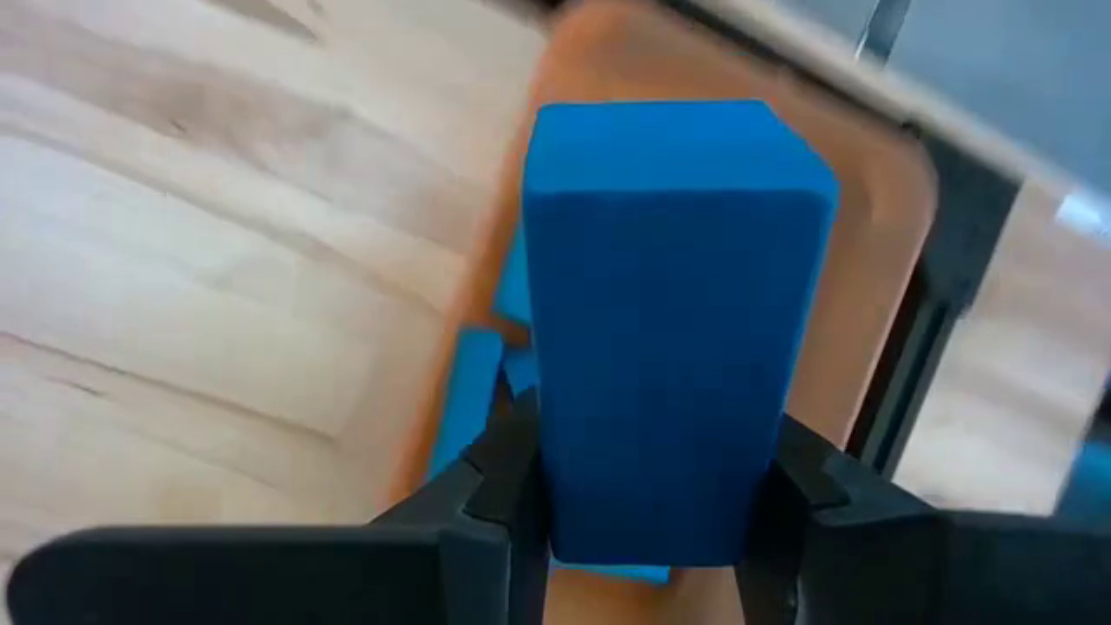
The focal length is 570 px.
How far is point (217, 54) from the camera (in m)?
0.184
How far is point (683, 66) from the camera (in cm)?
16.4
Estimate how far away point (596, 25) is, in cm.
15.0
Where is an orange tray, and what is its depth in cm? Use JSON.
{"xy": [627, 52], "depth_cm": 15.8}
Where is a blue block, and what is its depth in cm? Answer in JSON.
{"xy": [681, 191], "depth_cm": 5.3}
